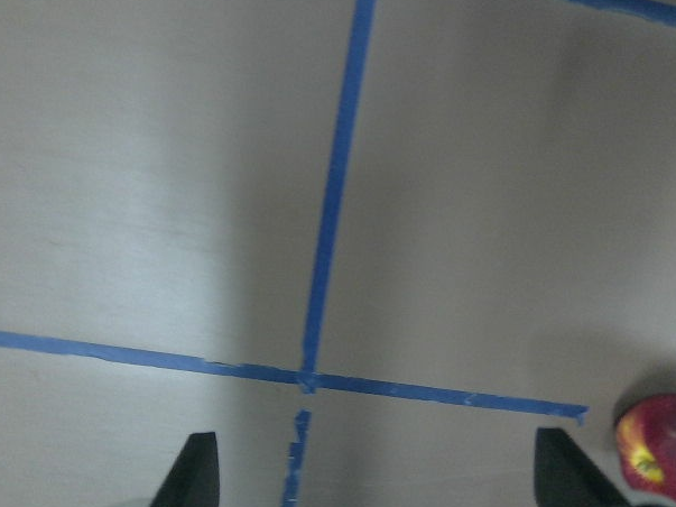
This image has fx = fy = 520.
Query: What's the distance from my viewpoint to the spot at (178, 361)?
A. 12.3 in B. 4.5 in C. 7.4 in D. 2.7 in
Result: A
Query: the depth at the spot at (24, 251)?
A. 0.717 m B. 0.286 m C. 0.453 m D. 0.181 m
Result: B
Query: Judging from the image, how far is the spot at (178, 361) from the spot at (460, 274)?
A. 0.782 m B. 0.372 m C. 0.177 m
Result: C
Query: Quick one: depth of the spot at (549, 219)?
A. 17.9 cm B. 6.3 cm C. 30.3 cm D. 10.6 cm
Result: C
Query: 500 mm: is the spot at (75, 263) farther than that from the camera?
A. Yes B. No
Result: B
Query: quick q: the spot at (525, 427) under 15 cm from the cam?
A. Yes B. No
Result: B
